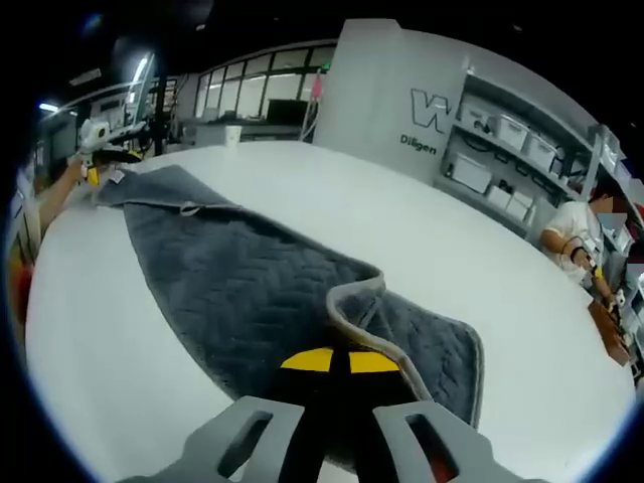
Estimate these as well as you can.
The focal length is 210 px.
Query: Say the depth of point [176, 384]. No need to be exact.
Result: About 9 cm.
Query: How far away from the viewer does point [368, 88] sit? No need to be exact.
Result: About 204 cm.
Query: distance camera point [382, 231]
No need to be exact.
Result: About 34 cm.
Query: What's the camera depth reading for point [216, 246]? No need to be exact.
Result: About 21 cm.
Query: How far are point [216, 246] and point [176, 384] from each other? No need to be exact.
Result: About 15 cm.
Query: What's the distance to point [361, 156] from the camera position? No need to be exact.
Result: About 253 cm.
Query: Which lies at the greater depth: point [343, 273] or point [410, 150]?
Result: Point [410, 150].
